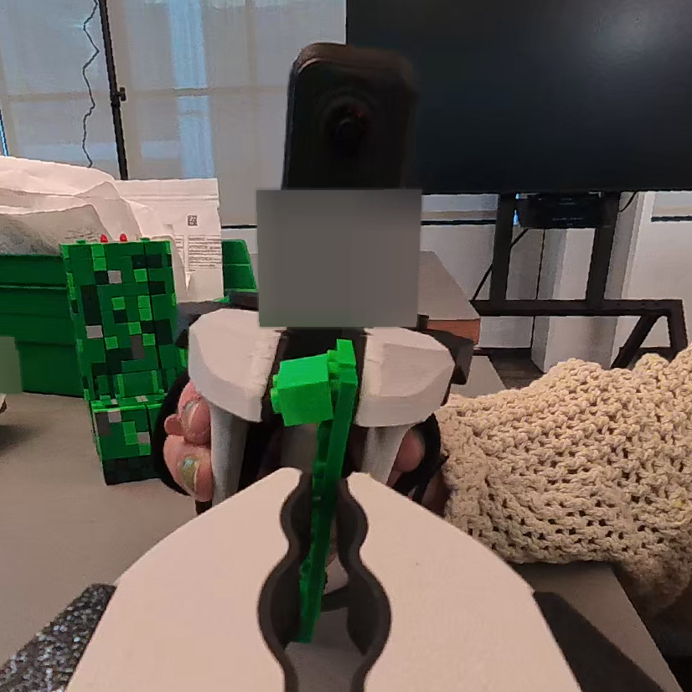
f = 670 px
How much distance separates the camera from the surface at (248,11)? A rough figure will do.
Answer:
~14 ft
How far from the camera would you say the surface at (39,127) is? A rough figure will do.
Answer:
~14 ft
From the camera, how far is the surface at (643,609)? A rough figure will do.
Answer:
~1 ft
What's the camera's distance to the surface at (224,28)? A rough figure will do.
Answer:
~14 ft
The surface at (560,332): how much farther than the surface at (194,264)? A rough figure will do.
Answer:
~10 ft
